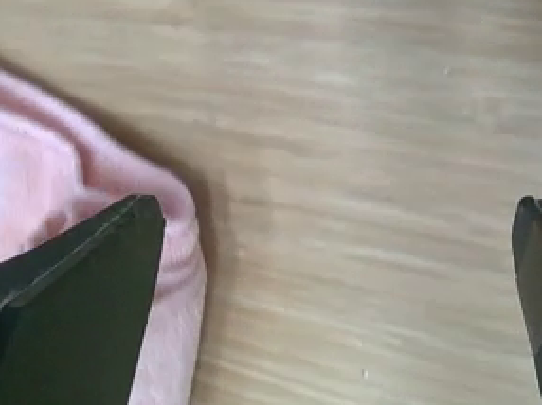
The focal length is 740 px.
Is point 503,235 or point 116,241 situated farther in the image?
point 503,235

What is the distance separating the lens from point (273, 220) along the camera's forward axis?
259mm

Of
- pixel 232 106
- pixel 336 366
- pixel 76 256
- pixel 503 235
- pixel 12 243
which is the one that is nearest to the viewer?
pixel 76 256

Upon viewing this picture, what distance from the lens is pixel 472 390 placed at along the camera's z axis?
0.816 feet

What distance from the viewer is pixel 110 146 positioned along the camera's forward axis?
0.275 m

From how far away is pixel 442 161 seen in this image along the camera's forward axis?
214 millimetres

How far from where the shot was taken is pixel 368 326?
0.850 ft

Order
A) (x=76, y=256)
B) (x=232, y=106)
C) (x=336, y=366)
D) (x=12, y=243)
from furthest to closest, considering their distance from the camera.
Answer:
1. (x=12, y=243)
2. (x=336, y=366)
3. (x=232, y=106)
4. (x=76, y=256)

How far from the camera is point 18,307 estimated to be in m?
0.094

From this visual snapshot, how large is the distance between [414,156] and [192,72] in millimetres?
80

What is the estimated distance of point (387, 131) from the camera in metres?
0.219

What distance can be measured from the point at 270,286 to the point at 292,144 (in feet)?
0.199

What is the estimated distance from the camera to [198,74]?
24.7 cm

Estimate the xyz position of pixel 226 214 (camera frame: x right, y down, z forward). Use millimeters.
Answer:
(-15, 4, 270)

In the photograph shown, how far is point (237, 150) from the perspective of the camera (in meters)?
0.253

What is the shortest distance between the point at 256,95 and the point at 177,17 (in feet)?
0.119

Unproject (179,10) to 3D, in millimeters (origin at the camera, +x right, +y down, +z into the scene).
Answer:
(-29, -62, 238)

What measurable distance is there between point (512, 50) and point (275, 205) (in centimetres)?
10.0

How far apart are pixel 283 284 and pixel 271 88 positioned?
0.075 meters

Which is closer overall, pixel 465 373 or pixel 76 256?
pixel 76 256

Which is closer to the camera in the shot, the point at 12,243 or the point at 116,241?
the point at 116,241

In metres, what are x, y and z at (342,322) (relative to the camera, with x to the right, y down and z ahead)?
(0.025, 0.042, 0.265)

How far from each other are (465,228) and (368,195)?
32mm
